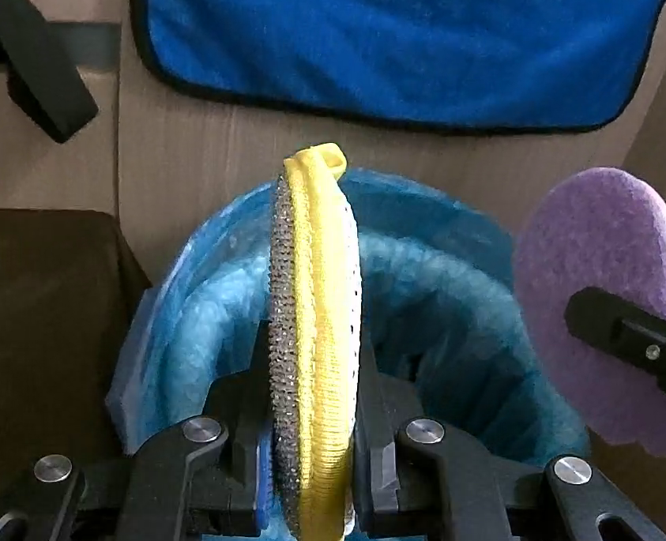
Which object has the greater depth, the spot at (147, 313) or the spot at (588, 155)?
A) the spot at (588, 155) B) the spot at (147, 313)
A

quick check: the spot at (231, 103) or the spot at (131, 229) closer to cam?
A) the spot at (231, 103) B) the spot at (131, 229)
A

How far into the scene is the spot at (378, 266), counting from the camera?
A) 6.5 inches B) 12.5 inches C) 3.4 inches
B

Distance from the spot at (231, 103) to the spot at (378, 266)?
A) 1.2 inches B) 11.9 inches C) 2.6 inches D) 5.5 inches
D

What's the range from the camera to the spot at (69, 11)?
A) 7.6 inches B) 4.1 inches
A

